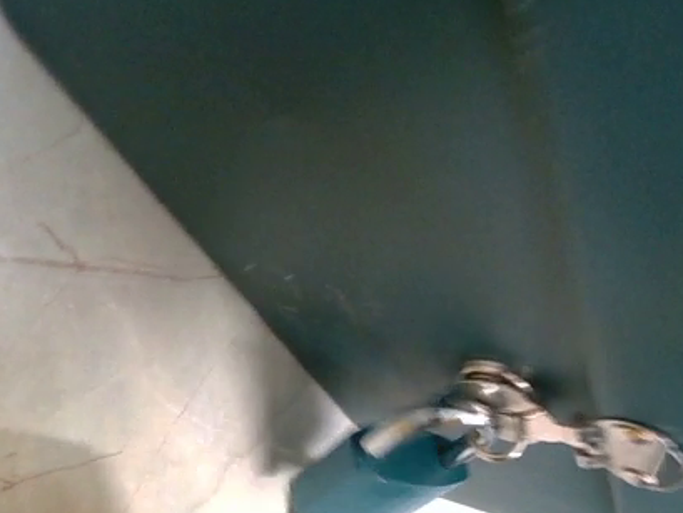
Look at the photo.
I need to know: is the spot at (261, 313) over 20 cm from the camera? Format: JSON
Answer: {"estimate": false}
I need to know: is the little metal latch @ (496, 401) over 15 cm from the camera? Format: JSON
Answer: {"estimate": false}
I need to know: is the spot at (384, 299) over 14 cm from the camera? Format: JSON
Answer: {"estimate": false}
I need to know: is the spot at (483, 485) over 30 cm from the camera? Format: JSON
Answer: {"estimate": false}
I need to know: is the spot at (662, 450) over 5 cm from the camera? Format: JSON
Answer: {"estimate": true}
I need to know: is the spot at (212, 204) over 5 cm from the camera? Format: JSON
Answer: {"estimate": true}
